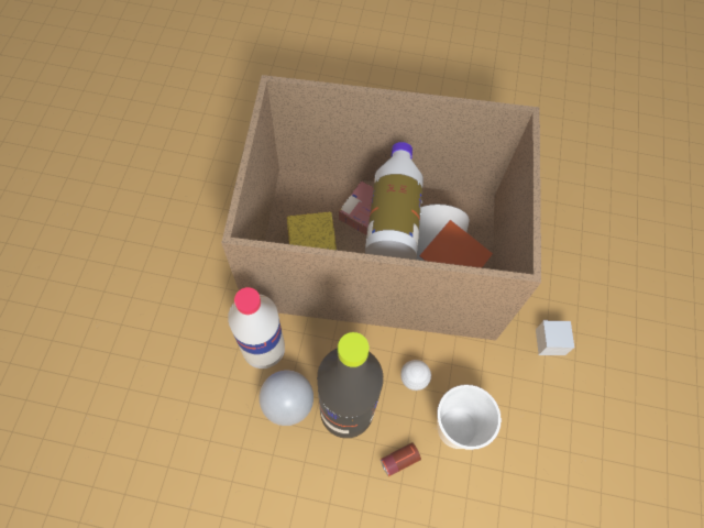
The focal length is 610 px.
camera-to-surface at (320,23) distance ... 46.4 inches
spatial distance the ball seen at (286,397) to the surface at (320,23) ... 29.2 inches
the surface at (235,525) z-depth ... 31.5 inches
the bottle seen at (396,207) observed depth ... 31.3 inches
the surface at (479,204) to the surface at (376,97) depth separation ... 7.0 inches
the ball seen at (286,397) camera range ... 31.5 inches
